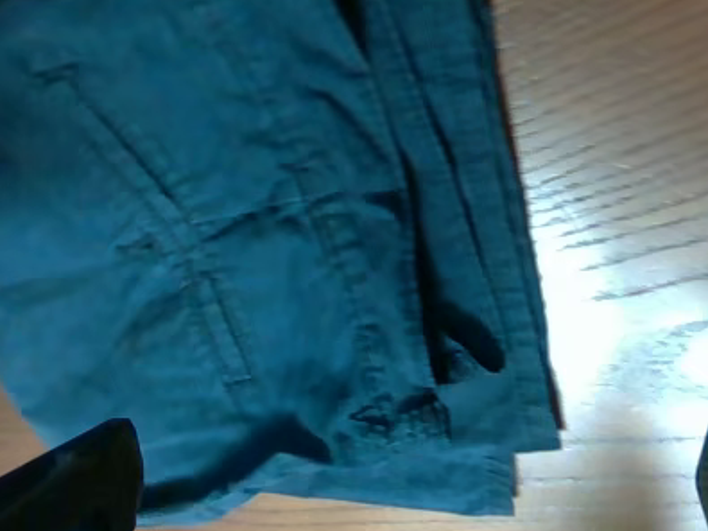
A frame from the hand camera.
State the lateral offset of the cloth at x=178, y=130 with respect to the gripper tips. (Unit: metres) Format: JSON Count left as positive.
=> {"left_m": 0.083}
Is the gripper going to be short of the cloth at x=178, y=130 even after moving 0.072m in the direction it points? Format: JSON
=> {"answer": true}
